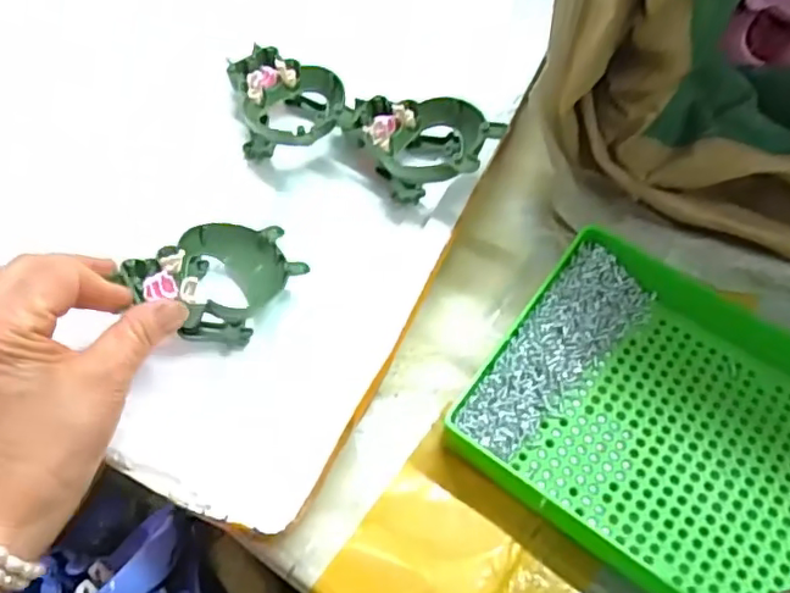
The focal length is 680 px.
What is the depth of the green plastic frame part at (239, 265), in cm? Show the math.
Endpoints: (278, 227), (182, 337)
Physical span: about 7.6 cm
Span in the image = sqrt((278 - 182)^2 + (337 - 227)^2) = 146 px
Distance from the camera = focal length * physical span / span in the image = 680 * 7.6 / 146 = 35.4 cm
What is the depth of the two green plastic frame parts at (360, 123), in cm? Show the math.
Endpoints: (230, 62), (501, 137)
Physical span: about 16.4 cm
Span in the image = sqrt((501 - 230)^2 + (137 - 62)^2) = 281 px
Distance from the camera = focal length * physical span / span in the image = 680 * 16.4 / 281 = 39.7 cm
